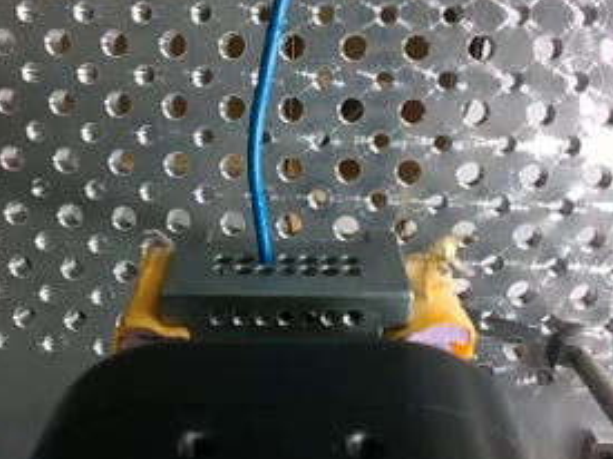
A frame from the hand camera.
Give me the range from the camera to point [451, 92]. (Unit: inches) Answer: 8.7 inches
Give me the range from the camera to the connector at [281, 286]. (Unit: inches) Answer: 4.4 inches
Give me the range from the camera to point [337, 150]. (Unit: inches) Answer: 9.0 inches
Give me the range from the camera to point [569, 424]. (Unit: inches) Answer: 9.8 inches
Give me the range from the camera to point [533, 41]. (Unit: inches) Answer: 8.5 inches
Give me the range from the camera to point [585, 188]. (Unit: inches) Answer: 8.8 inches
